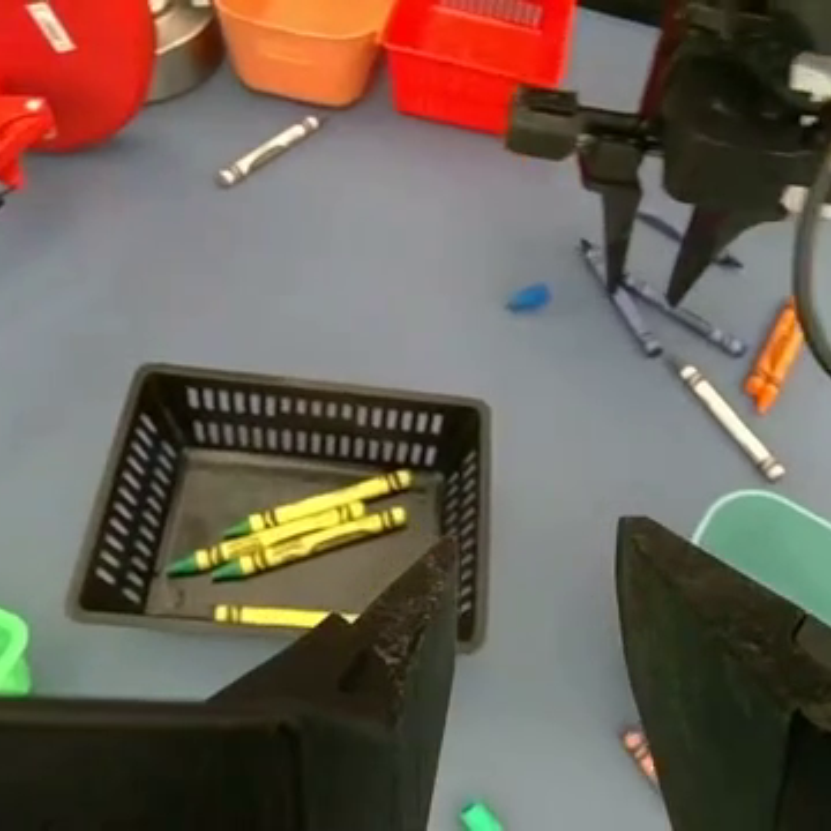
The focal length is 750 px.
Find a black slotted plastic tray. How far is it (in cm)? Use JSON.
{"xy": [241, 442], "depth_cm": 35.7}
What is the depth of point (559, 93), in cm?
35.1
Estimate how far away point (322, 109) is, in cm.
49.4
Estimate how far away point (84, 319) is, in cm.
39.2
